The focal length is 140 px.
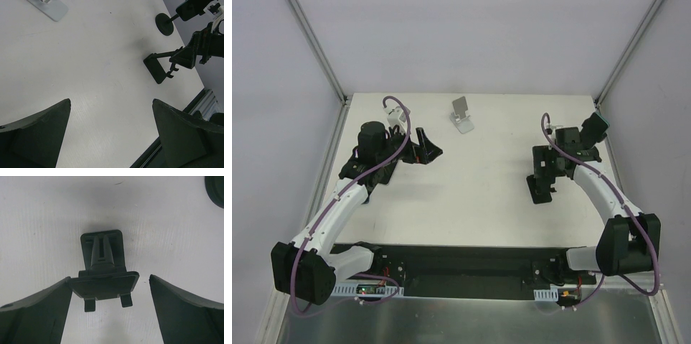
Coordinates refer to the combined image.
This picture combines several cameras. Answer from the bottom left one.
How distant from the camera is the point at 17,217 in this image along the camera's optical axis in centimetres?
21.9

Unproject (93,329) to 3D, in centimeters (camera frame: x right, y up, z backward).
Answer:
(-4.0, -14.3, -28.7)

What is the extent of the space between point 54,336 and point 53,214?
0.607ft

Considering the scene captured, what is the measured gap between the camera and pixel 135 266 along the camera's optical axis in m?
0.246

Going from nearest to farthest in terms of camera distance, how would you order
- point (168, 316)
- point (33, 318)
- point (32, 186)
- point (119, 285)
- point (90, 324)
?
point (33, 318) → point (168, 316) → point (119, 285) → point (32, 186) → point (90, 324)

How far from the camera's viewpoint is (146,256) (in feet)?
0.790

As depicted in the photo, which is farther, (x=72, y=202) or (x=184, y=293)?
(x=72, y=202)

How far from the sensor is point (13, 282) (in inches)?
9.95

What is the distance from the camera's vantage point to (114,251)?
22.6cm

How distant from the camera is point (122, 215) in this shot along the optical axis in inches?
8.66

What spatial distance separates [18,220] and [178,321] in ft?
0.852

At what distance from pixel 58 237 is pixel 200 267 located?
260 millimetres

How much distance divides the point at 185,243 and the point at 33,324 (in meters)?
0.243

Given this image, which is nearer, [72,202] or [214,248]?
[72,202]

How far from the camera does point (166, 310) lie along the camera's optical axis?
0.104 m

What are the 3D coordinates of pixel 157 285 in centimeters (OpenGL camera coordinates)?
(4.0, -2.1, -12.2)

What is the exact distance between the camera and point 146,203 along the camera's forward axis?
21.5cm
